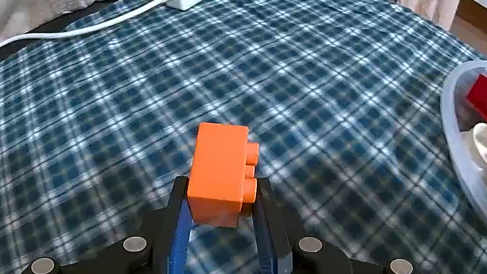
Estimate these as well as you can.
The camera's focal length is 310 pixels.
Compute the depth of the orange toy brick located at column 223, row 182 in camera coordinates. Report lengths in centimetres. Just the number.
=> 10.3
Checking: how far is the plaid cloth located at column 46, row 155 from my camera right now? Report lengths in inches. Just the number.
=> 8.9
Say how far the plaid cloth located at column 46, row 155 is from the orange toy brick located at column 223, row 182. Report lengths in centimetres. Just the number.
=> 19.2
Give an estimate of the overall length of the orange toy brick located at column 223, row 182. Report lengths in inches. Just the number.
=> 1.5
